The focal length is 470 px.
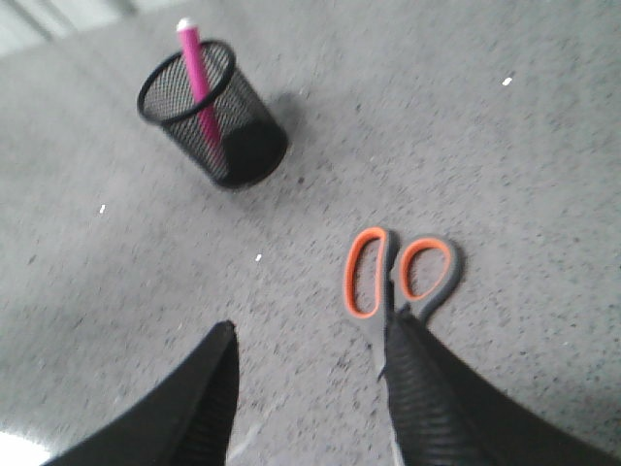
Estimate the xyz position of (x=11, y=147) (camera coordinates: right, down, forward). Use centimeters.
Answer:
(-41.1, -10.3, 64.9)

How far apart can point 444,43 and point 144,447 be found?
0.410 meters

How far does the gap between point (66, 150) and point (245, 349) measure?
39.8 cm

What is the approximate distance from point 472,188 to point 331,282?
11.4 centimetres

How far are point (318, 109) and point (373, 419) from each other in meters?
0.269

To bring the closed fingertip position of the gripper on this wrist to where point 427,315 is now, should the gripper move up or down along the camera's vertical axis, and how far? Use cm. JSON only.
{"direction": "down", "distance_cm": 2.3}

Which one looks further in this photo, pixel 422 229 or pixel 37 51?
pixel 37 51

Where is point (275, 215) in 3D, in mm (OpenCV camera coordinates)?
(-32, -6, 383)

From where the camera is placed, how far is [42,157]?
597 millimetres

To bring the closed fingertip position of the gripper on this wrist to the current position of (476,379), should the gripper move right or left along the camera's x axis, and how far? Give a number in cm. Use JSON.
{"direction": "right", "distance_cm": 2.8}

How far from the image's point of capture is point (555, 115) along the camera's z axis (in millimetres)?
324

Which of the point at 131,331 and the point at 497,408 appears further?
the point at 131,331

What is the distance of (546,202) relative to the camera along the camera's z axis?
0.294m

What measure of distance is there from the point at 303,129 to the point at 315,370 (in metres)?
0.216

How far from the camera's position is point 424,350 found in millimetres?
92

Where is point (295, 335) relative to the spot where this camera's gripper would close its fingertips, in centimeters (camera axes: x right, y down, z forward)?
(-1.3, 4.3, 20.0)

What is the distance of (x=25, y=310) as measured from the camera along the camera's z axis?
45.0cm

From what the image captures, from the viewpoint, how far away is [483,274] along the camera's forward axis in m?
0.287

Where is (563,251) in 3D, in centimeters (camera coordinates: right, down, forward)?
(14.3, 1.7, 27.5)

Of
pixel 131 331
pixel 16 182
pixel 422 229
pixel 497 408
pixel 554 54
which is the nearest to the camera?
pixel 497 408

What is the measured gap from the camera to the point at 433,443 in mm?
83

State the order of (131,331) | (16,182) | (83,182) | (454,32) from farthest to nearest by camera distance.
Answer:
(16,182) > (83,182) > (454,32) > (131,331)

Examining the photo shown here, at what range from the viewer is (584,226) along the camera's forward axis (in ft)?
0.908

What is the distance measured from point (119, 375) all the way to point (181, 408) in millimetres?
323

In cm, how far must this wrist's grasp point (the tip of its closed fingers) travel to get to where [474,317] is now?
18.5

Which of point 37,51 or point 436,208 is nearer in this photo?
point 436,208

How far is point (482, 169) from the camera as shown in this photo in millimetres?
325
